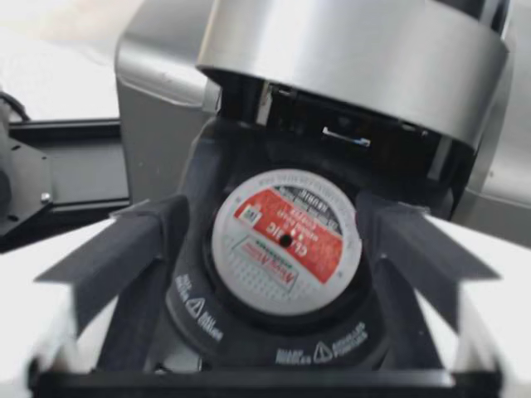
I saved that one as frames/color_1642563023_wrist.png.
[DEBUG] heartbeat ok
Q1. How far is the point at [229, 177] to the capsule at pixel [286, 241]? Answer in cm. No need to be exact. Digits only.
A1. 3

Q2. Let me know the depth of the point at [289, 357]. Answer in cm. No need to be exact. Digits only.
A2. 18

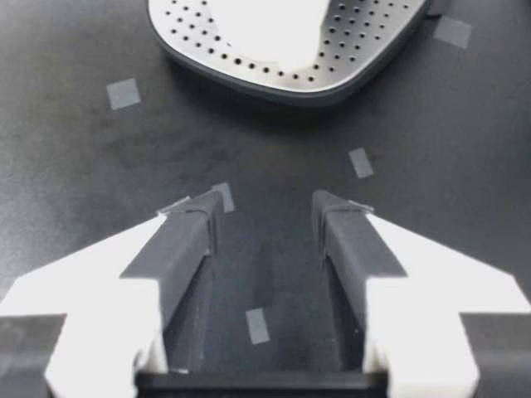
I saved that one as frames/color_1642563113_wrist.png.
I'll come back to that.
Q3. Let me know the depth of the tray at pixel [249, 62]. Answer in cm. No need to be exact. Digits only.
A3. 32

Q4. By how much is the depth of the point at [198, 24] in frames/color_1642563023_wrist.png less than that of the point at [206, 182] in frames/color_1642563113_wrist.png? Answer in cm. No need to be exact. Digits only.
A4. 8

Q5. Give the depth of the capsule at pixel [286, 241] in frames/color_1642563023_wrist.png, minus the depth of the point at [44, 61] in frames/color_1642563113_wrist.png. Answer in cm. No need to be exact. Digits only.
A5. -18

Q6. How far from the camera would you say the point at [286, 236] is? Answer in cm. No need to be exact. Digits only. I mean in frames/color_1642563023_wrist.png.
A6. 18

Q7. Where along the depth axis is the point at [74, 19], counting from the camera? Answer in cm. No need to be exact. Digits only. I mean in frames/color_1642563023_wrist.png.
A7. 83

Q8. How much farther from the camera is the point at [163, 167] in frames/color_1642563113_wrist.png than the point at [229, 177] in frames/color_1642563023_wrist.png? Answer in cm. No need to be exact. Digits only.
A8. 14

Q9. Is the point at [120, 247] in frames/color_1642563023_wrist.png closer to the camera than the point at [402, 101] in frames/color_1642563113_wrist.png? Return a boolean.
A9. true

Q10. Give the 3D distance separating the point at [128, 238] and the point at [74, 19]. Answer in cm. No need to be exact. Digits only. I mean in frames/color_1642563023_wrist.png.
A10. 84

